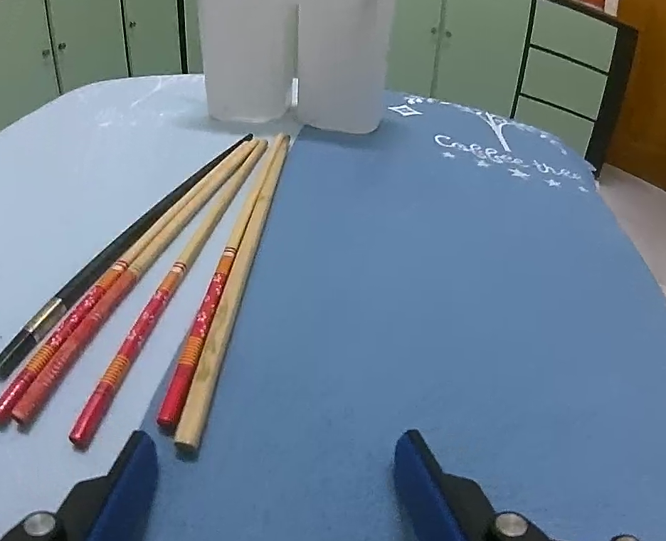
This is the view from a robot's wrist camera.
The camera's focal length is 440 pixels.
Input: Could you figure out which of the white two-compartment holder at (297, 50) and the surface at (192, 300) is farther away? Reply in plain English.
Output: Looking at the white two-compartment holder at (297, 50) and the surface at (192, 300), the one further back is the white two-compartment holder at (297, 50).
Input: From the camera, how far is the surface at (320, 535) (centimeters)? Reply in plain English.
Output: The surface at (320, 535) lies at roughly 10 cm from the camera.
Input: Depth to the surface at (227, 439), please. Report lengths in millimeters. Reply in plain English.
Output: The camera is separated from the surface at (227, 439) by 120 mm.
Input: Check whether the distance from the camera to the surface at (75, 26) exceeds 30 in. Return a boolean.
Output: True
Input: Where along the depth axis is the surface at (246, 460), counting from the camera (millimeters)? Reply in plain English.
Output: The camera sees the surface at (246, 460) at a depth of 115 mm.
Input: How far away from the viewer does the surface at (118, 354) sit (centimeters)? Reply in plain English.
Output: The distance between the lens and the surface at (118, 354) is 14 cm.
